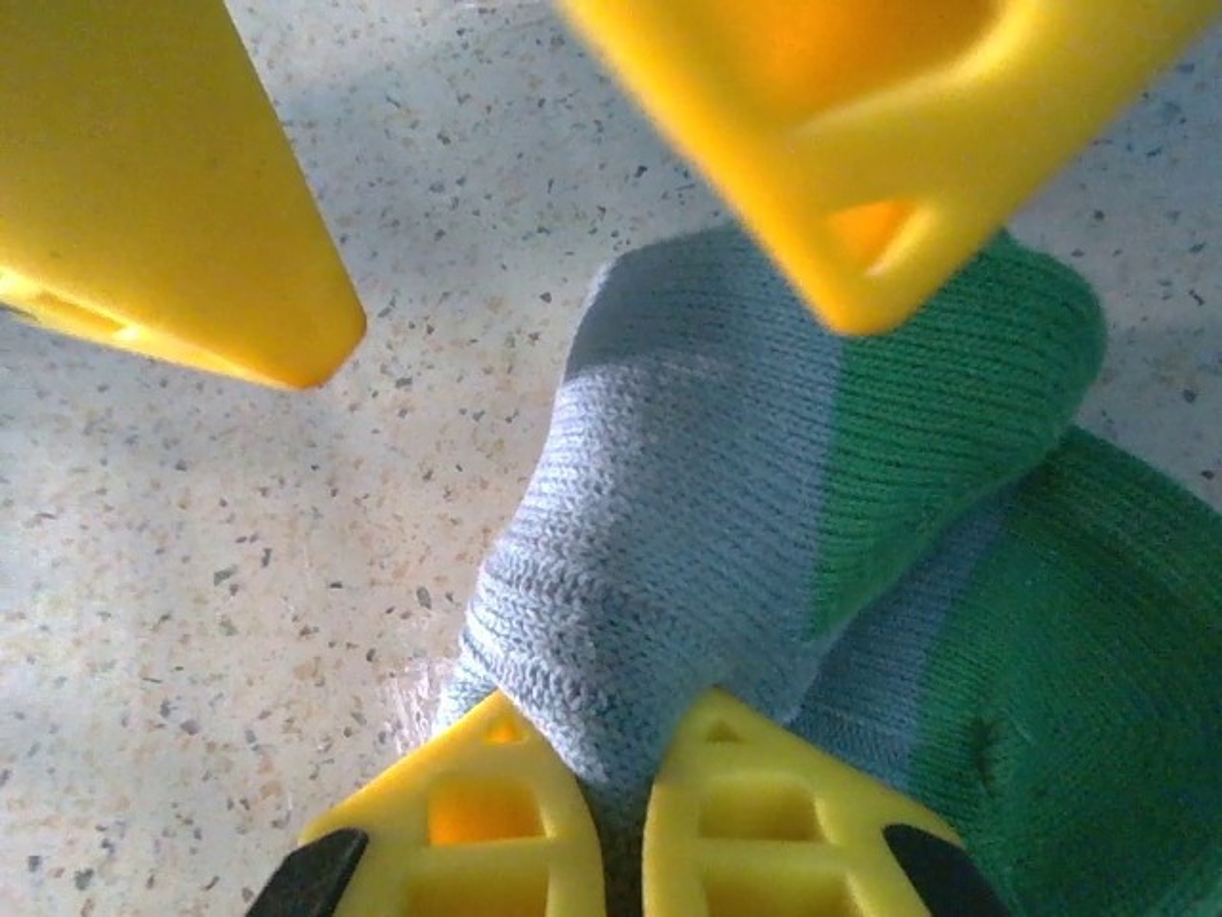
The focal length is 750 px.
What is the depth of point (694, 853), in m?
0.059
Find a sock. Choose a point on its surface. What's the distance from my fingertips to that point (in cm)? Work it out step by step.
Where the fingertips would meet: at (625, 744), depth ~ 9.3 cm
Sock: at (749, 469), depth ~ 8.2 cm
Ahead = object depth - fingertip depth = 8.2 - 9.3 = -1.1 cm
Right of the fingertips ~ 1.3 cm
Down from the fingertips ~ -3.4 cm
Total distance = sqrt(ahead**2 + right**2 + down**2) = sqrt((-1.1)**2 + 1.3**2 + (-3.4)**2) = 3.8 cm
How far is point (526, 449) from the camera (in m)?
0.144
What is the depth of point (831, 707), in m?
0.109
